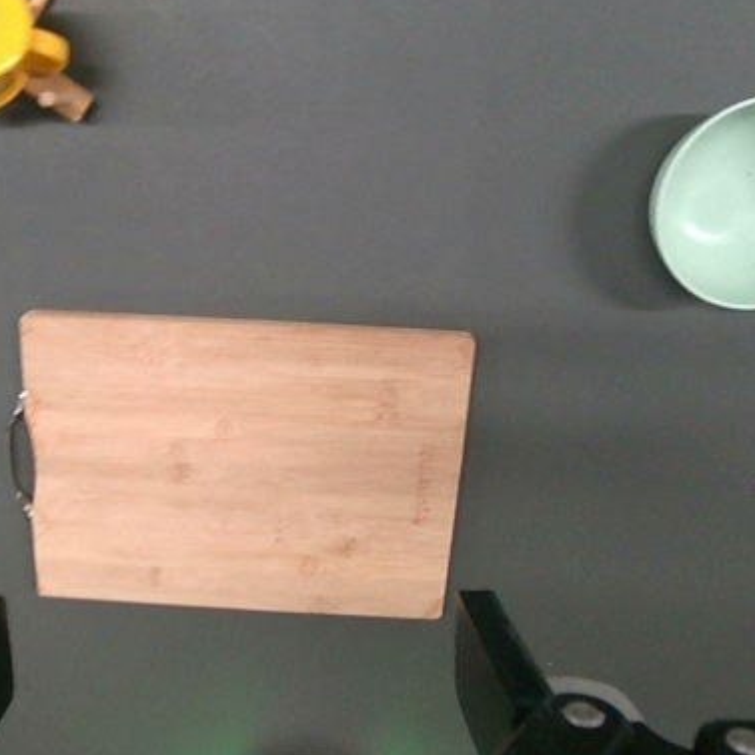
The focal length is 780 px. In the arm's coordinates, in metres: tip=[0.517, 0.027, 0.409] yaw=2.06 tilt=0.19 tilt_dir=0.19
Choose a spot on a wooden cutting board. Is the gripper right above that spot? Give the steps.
Wooden cutting board: at (241, 463)
Where the gripper would land: (300, 286)
Gap right in the picture ≈ -0.047 m
Gap up in the picture ≈ -0.136 m
Picture right, in the arm's axes = (cos(yaw), sin(yaw)) = (cos(2.06), sin(2.06)) = (-0.470, 0.883)
Picture up, in the arm's axes = (-sin(yaw), cos(yaw)) = (-0.883, -0.470)
Move = gap right · picture right + gap up · picture up = -0.047 · (-0.470, 0.883) + (-0.136) · (-0.883, -0.470) = (0.142, 0.022) m
New position = tip + move = (0.517, 0.027) + (0.142, 0.022) = (0.659, 0.049) m
Distance to move = √(0.142² + 0.022²) = 0.144 m
Lined up (within 0.02 m)? 0.144 ≥ 0.02, so no
